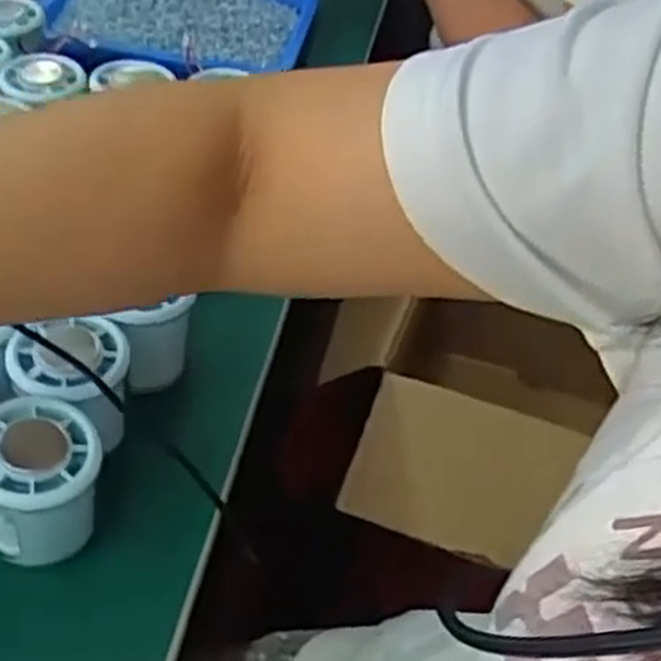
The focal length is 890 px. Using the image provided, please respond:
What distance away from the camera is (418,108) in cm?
28.1

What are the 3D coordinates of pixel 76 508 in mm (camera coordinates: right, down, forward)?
(-107, 75, 360)

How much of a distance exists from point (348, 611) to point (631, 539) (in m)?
0.34

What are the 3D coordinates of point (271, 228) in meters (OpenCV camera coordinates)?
(-0.022, -0.036, 0.321)

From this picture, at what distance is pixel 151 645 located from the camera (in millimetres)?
417

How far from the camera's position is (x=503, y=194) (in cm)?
26.9

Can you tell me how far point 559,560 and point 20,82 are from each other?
46.3 centimetres

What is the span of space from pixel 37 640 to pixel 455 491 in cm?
28.8

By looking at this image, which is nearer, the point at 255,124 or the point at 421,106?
the point at 421,106

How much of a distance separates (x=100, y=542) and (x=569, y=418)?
1.157 feet

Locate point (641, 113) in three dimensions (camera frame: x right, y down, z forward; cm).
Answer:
(7.8, -5.5, 24.9)

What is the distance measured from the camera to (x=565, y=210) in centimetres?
26.4

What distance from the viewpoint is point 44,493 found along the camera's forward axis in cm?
35.0

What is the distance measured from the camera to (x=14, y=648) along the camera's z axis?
39.3cm

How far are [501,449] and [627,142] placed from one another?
35.8 centimetres

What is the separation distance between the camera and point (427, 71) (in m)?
0.29

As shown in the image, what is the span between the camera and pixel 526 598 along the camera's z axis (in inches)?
11.38

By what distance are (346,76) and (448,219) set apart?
0.08 metres

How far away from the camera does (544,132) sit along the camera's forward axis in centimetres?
25.9
